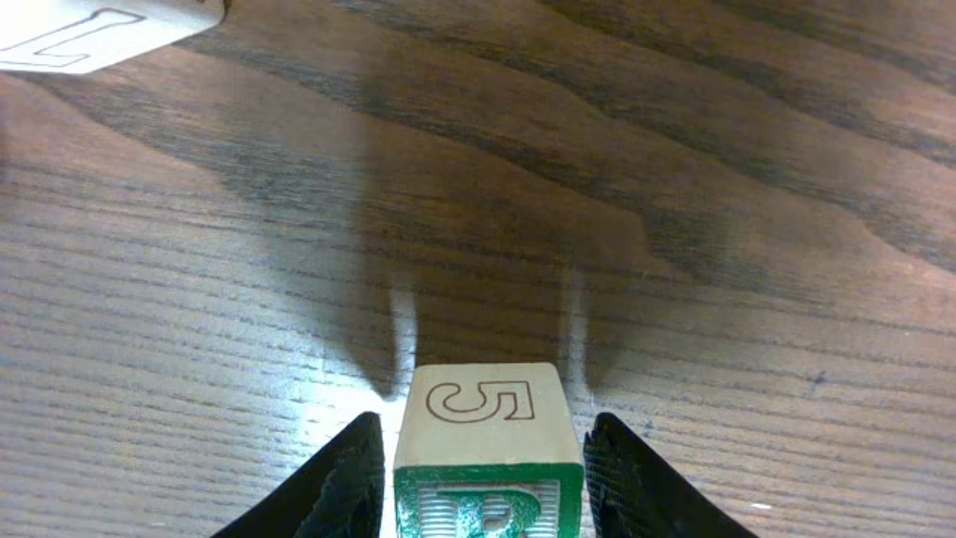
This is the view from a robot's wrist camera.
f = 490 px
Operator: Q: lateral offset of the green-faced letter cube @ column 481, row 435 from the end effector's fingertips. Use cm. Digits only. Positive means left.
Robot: -0.1
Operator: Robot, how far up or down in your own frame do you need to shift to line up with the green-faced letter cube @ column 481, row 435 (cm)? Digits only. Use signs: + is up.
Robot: 1.1
